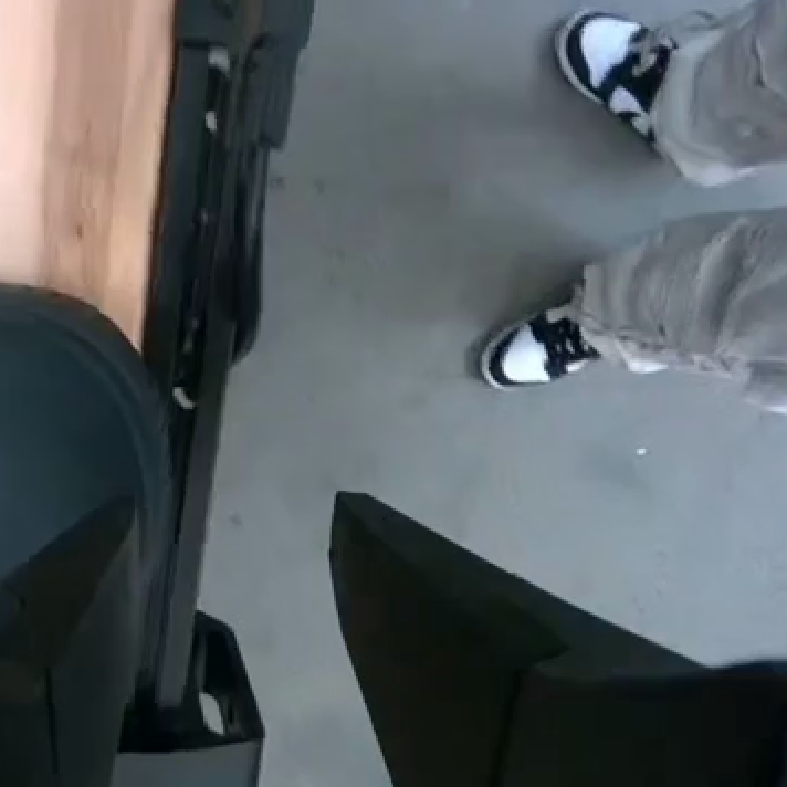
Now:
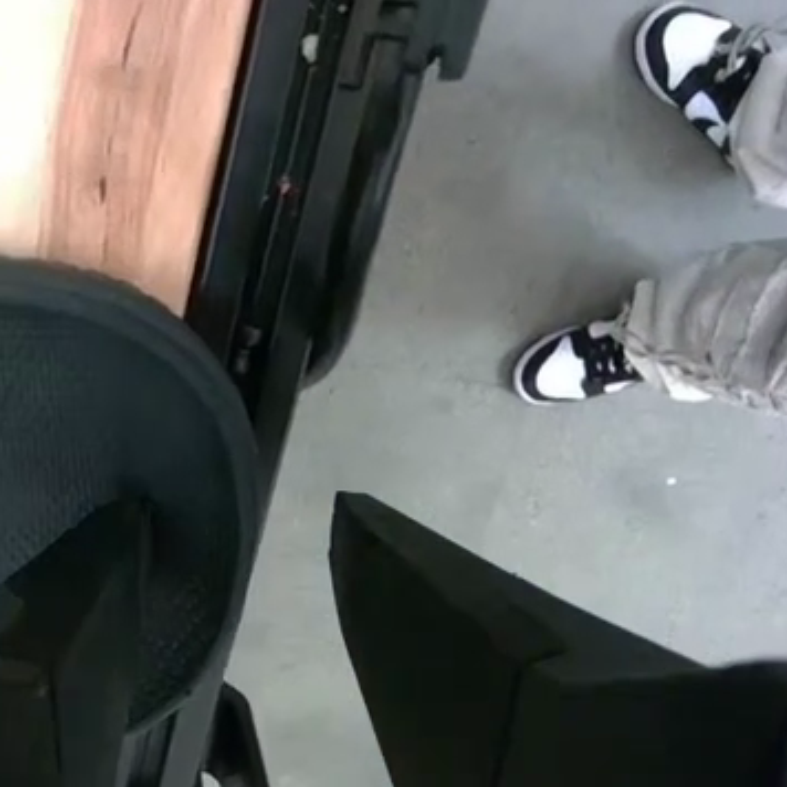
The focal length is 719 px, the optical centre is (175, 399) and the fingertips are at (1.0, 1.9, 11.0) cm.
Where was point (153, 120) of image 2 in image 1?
[108, 185]
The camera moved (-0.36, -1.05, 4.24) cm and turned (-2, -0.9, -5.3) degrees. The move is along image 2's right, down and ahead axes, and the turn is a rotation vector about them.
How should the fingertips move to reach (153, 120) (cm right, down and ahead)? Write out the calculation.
In image 1: (108, 185)
Lens distortion: small
Without the rotation = (108, 185) rotated by (2, 0.9, 5.3) degrees = (140, 153)
Disparity in y = 153 - 120 = 33 px
Pixels from centre = 153 - 399 = -246 px
Depth = (focal length · move down - pixels from centre · move ahead) / disparity = (719 · (-1.05) - (-246) · 4.24) / 33 = (-754.95 - (-1043.04)) / 33 = 288.09 / 33 = 8.7 cm
Right of the camera = (x - centre x) · depth / focal length = (153 - 175) · 8.7 / 719 = -0.3 cm
Down from the camera = (y - centre y) · depth / focal length = (120 - 399) · 8.7 / 719 = -3.4 cm
Offset = (right, down, depth) - fingertips = (-0.3, -3.4, 8.7) - (1.0, 1.9, 11.0) = (-1.3, -5.3, -2.3) cm
Is that point where the fingertips would close? no
